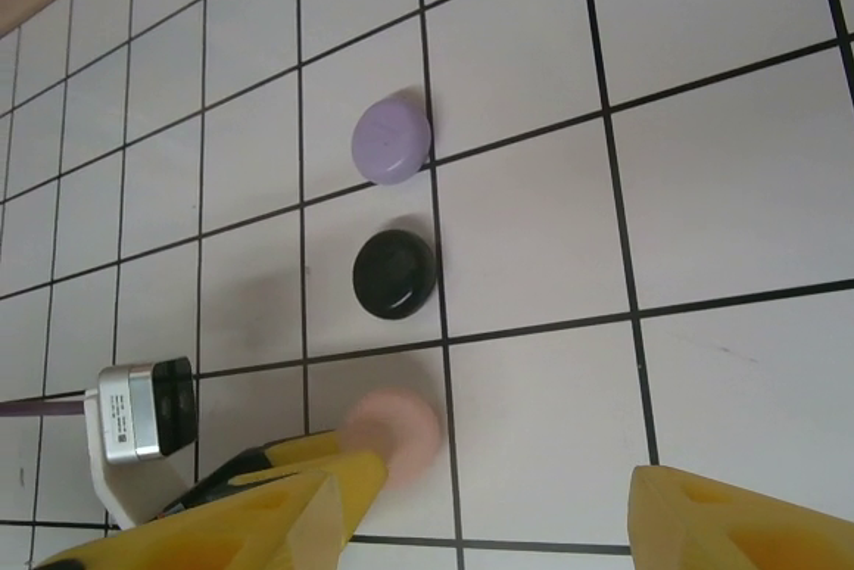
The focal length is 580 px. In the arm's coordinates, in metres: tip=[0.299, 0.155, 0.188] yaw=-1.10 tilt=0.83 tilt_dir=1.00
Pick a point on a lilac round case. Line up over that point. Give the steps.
Lilac round case: pixel (390, 142)
Spot straight below the gripper: (686, 445)
Gap right in the picture ≈ -0.136 m
Gap up in the picture ≈ 0.161 m
Picture right, in the arm's axes = (cos(yaw), sin(yaw)) = (cos(-1.10), sin(-1.10)) = (0.454, -0.891)
Picture up, in the arm's axes = (-sin(yaw), cos(yaw)) = (0.891, 0.454)
Move = gap right × picture right + gap up × picture up = -0.136 × (0.454, -0.891) + 0.161 × (0.891, 0.454) = (0.082, 0.194) m
Target = tip + move = (0.299, 0.155) + (0.082, 0.194) = (0.381, 0.349) m
Length of the move = √(0.082² + 0.194²) = 0.211 m
Lined up already (within 0.02 m)? 0.211 ≥ 0.02, so no
